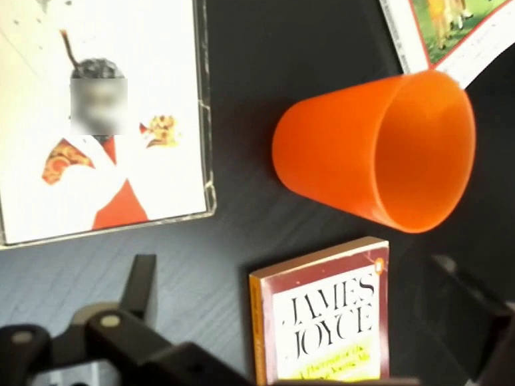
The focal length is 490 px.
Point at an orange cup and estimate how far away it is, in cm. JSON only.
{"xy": [373, 146], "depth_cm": 21.1}
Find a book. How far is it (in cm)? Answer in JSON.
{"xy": [320, 293], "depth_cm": 31.0}
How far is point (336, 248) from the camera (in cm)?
32.5
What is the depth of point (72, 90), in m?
0.22
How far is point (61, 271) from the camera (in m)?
0.24
